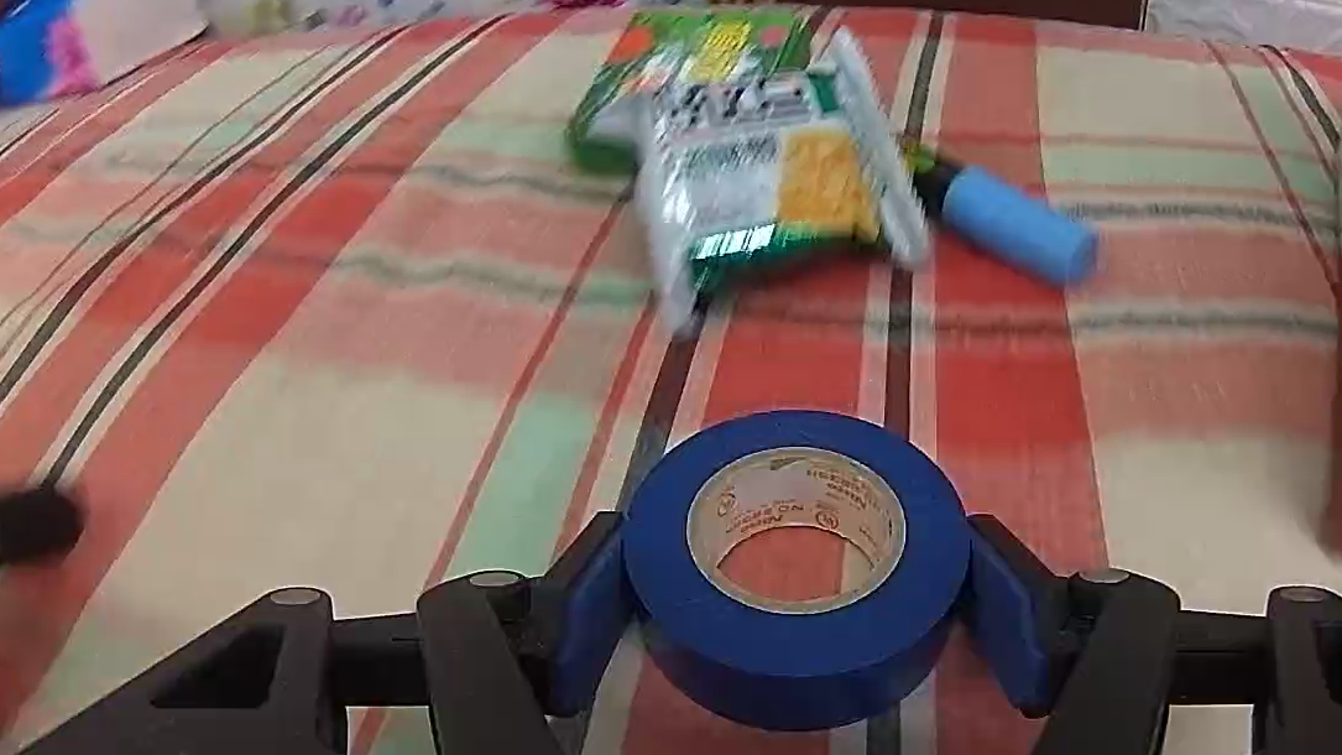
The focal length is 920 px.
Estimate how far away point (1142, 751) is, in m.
0.063
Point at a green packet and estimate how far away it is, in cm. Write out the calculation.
Location: (663, 45)
Endpoints: (566, 132), (772, 8)
Size in pixels = √((772 − 566)² + (132 − 8)²) = 240 px
Real size ≈ 7.5 cm
Distance = focal length × real size ÷ size in pixels = 920 × 7.5 ÷ 240 = 28.8 cm
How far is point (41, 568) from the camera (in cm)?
14.3
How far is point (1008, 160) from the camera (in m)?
0.275
